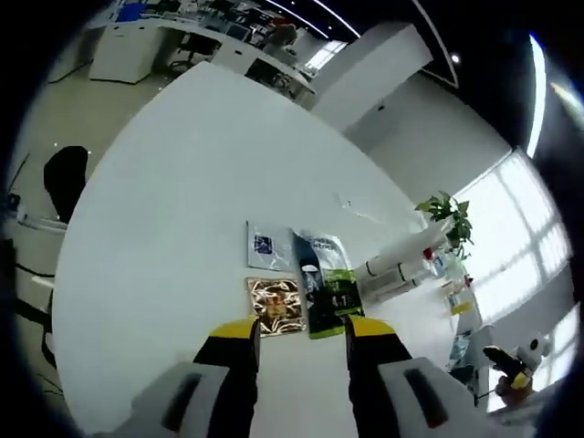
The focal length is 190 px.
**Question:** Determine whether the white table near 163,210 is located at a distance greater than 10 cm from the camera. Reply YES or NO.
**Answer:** YES

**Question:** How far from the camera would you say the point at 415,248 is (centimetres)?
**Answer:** 24.1 cm

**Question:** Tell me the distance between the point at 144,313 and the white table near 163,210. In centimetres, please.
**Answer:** 10.3 cm

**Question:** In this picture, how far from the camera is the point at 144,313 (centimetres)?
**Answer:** 10.5 cm

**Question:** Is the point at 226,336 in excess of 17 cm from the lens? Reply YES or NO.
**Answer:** NO

